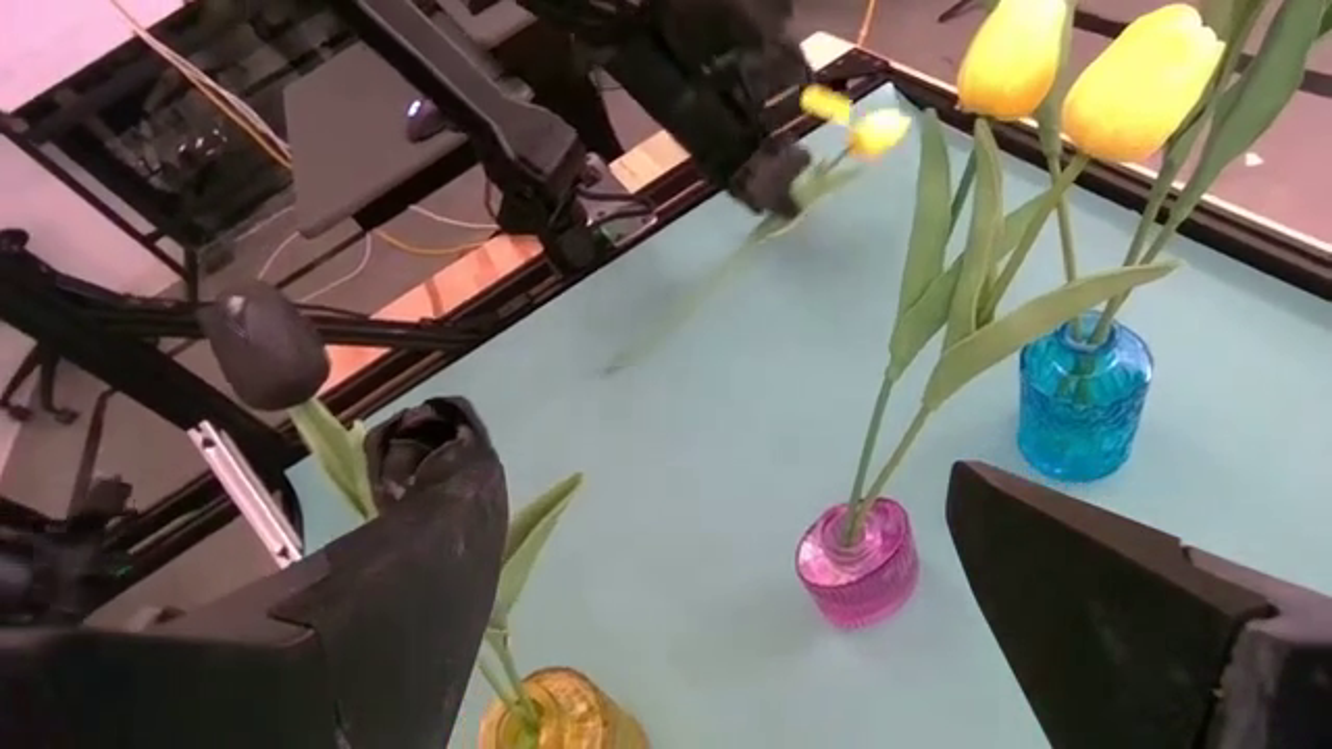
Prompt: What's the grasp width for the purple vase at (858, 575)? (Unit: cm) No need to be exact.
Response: around 7 cm

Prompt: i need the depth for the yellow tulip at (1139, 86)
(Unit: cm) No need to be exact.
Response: around 21 cm

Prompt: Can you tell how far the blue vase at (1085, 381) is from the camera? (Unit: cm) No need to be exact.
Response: around 36 cm

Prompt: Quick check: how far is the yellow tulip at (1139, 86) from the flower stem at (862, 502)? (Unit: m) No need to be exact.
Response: around 0.22 m

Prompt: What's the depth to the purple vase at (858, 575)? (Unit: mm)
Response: around 354 mm

